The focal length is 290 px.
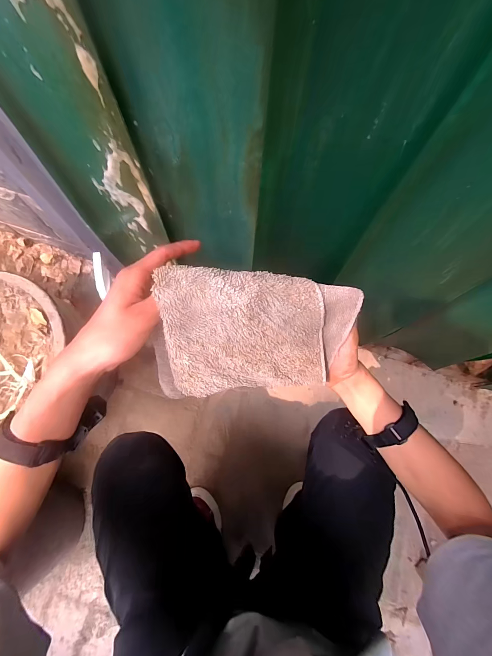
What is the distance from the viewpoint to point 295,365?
328 mm

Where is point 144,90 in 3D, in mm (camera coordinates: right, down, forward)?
(-103, -241, 290)

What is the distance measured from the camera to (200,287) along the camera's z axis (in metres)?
0.26

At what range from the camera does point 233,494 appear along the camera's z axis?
0.76 m

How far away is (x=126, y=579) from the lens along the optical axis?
16.02 inches

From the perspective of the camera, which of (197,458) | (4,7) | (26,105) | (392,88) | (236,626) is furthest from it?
(197,458)

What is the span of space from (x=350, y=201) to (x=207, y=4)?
0.20m

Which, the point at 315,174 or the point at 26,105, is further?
the point at 26,105

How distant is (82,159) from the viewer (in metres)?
0.40

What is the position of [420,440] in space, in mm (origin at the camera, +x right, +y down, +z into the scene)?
(220, 142, 359)

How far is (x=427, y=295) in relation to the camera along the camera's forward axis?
0.46 meters

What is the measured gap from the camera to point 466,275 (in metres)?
0.39

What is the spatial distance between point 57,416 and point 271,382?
226 mm

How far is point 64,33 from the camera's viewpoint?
0.803 ft

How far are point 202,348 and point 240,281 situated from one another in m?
0.08

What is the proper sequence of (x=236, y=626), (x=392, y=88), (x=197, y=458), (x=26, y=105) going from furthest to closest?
(x=197, y=458), (x=236, y=626), (x=26, y=105), (x=392, y=88)

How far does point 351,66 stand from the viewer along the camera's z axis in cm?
21.0

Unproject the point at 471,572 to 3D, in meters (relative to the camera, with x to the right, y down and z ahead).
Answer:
(0.207, 0.224, 0.262)

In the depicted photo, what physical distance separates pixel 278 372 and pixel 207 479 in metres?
0.59

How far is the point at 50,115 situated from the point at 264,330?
1.209 ft

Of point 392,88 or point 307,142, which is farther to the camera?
point 307,142

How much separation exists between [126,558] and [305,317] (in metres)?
0.43
